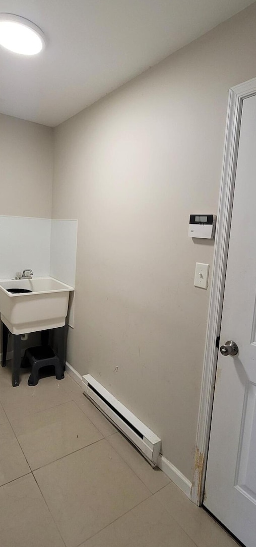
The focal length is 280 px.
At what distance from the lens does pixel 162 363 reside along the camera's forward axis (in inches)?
65.9

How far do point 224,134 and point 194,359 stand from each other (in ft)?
3.61

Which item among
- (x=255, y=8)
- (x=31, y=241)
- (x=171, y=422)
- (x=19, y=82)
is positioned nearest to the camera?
(x=255, y=8)

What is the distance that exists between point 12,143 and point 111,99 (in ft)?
3.84

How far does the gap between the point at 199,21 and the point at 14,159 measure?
2001 mm

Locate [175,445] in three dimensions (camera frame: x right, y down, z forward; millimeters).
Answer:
(266, 966, 1621)

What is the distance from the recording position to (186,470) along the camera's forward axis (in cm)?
156

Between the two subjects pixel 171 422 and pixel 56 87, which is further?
pixel 56 87

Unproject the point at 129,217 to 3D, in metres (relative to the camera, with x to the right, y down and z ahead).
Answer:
(0.01, -0.37, 1.86)

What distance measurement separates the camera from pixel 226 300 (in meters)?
1.30

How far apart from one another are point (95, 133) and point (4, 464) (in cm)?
231

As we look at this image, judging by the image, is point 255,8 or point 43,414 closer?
point 255,8

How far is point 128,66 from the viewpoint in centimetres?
167

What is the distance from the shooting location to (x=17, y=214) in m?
2.79

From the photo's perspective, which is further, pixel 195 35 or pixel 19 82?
pixel 19 82

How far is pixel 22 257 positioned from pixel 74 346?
41.0 inches

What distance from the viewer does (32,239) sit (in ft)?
9.55

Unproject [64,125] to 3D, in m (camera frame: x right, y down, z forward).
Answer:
(-0.60, -1.41, 2.65)

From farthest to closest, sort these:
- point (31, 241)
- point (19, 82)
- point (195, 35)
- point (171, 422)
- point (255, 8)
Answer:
point (31, 241) → point (19, 82) → point (171, 422) → point (195, 35) → point (255, 8)

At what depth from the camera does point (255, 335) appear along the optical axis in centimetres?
121

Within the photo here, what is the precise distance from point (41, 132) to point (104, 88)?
1101mm

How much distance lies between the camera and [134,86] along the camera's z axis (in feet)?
5.84

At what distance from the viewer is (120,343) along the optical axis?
203 centimetres
